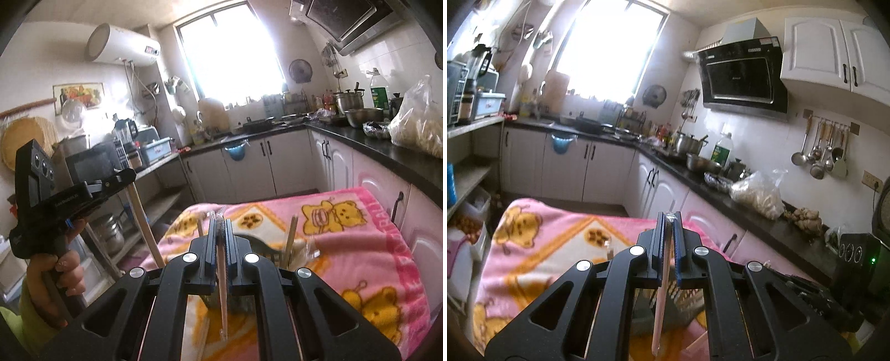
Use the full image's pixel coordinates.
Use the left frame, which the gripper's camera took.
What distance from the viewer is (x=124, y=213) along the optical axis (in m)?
1.288

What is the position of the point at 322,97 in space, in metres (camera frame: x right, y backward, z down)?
(1.160, -1.492, -0.961)

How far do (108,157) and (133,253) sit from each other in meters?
0.651

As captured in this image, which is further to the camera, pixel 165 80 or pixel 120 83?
pixel 165 80

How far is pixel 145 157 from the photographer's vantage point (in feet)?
4.239

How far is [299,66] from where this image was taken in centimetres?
145.3

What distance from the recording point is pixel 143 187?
1632mm

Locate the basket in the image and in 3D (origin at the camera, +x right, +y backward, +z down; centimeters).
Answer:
(259, 246), at (6.6, -26.5, 10.6)

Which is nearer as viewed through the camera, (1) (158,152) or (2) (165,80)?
(1) (158,152)

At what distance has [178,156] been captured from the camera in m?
1.643

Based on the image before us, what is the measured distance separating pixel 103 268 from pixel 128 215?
41.9 cm

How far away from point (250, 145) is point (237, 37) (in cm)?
154.2

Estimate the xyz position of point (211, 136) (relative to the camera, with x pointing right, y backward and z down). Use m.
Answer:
(-0.102, -1.938, -0.535)

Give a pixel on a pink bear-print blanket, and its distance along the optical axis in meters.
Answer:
[360,236], 0.296 meters

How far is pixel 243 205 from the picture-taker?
2.281ft

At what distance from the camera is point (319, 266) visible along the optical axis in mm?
302

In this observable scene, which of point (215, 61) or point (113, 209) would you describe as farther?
point (215, 61)

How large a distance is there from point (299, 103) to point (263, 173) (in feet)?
3.069

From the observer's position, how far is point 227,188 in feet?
5.576
